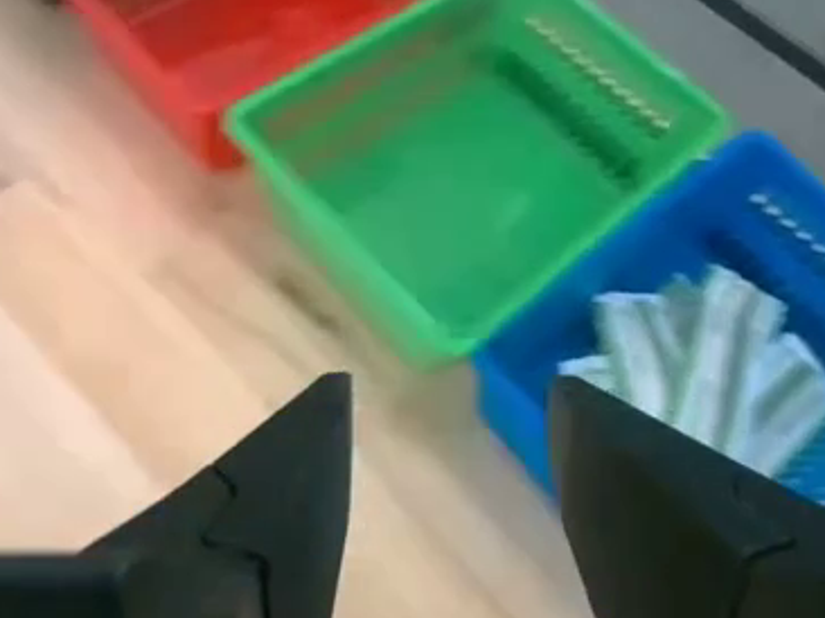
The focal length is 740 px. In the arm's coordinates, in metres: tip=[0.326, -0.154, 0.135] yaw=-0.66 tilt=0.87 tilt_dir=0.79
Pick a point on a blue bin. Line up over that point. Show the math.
Blue bin: pixel (749, 217)
Spot straight below the gripper: (350, 554)
Error right in the picture ≈ 0.152 m
Error up in the picture ≈ 0.123 m
Picture right, in the arm's axes = (cos(yaw), sin(yaw)) = (cos(-0.66), sin(-0.66)) = (0.790, -0.613)
Picture up, in the arm's axes = (-sin(yaw), cos(yaw)) = (0.613, 0.790)
Move = error right × picture right + error up × picture up = 0.152 × (0.790, -0.613) + 0.123 × (0.613, 0.790) = (0.195, 0.004) m
Target = tip + move = (0.326, -0.154) + (0.195, 0.004) = (0.521, -0.150) m
Distance to move = √(0.195² + 0.004²) = 0.195 m
Lined up to begin with (within 0.02 m)? 0.195 ≥ 0.02, so no
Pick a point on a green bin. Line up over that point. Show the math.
Green bin: pixel (467, 140)
Spot straight below the gripper: (350, 554)
Error right in the picture ≈ 0.047 m
Error up in the picture ≈ 0.169 m
Picture right, in the arm's axes = (cos(yaw), sin(yaw)) = (cos(-0.66), sin(-0.66)) = (0.790, -0.613)
Picture up, in the arm's axes = (-sin(yaw), cos(yaw)) = (0.613, 0.790)
Move = error right × picture right + error up × picture up = 0.047 × (0.790, -0.613) + 0.169 × (0.613, 0.790) = (0.141, 0.105) m
Target = tip + move = (0.326, -0.154) + (0.141, 0.105) = (0.467, -0.049) m
Distance to move = √(0.141² + 0.105²) = 0.176 m
Lined up to begin with (within 0.02 m)? 0.176 ≥ 0.02, so no
